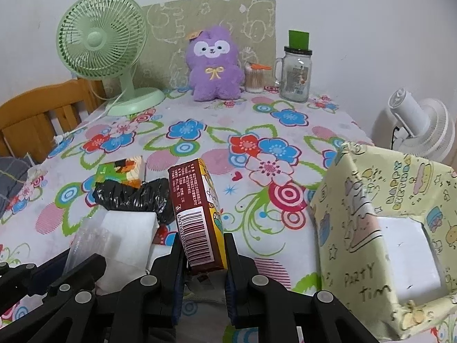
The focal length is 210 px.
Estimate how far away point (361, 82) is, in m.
0.515
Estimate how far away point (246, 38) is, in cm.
49.8
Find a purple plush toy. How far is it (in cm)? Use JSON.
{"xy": [211, 55], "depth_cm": 45.3}
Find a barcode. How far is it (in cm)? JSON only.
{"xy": [192, 227], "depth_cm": 10.0}
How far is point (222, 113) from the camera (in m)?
0.439
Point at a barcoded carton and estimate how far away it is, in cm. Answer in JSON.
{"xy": [194, 196], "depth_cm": 11.2}
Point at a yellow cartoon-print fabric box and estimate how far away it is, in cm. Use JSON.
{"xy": [369, 182], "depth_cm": 16.6}
